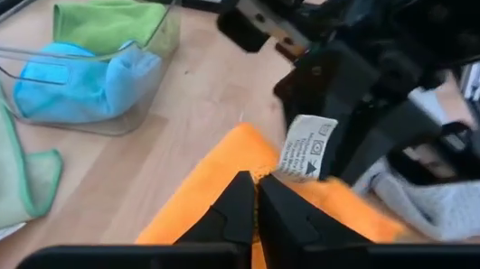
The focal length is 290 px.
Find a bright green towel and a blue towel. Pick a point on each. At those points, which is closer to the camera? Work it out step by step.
Bright green towel: pixel (99, 23), depth: about 39.0 cm
Blue towel: pixel (75, 91), depth: about 29.7 cm
Compare the depths: 29.7 < 39.0
Answer: blue towel
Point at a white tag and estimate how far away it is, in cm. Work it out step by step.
Pixel: (310, 127)
Edge pixels: (286, 140), (323, 153)
Size in pixels = sqrt((323 - 286)^2 + (153 - 140)^2) = 39 px
True size: about 1.9 cm
Depth = focal length * true size / size in pixels = 290 * 1.9 / 39 = 14.1 cm
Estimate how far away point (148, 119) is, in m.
0.336
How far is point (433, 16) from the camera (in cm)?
13.0
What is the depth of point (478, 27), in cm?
12.4
